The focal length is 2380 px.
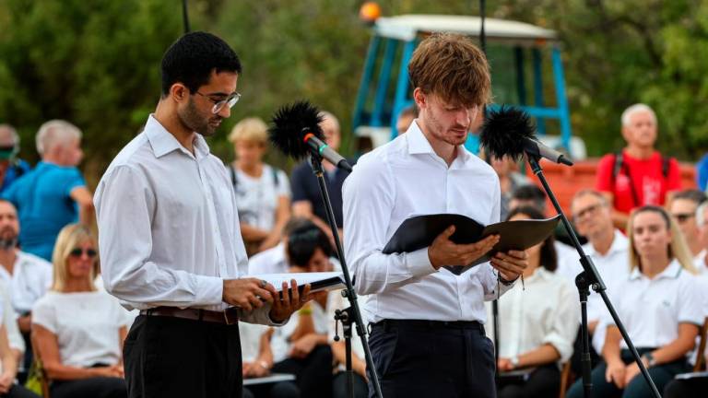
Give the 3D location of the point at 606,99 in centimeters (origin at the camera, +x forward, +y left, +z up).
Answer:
(4062, -430, 169)

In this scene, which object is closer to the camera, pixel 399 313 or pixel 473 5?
pixel 399 313

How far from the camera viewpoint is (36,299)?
1631 cm

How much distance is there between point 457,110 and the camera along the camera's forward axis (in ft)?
26.5

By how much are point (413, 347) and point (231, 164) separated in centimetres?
1166

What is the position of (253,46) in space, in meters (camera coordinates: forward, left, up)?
(50.34, 2.12, 3.23)

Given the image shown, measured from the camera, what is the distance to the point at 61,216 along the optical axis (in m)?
18.1

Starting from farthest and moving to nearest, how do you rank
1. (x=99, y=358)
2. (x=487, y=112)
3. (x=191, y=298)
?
(x=99, y=358) → (x=487, y=112) → (x=191, y=298)

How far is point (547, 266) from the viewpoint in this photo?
15.1 m

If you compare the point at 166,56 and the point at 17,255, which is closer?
the point at 166,56

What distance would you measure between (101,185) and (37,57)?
123 ft

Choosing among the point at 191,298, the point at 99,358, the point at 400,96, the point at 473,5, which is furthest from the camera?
the point at 473,5

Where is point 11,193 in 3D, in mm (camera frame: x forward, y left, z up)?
(18641, 2683, 40)

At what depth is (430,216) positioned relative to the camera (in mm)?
7461

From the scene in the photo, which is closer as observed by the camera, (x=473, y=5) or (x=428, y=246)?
(x=428, y=246)

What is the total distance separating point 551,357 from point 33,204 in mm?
5258

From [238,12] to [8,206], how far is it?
3453 cm

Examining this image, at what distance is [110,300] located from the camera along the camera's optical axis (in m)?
14.8

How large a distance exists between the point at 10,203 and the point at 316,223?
2349 mm

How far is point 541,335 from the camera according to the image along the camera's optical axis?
1471 cm

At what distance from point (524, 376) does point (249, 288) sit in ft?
22.9

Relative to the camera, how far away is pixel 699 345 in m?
14.0

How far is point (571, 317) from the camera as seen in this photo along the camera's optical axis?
14.8m
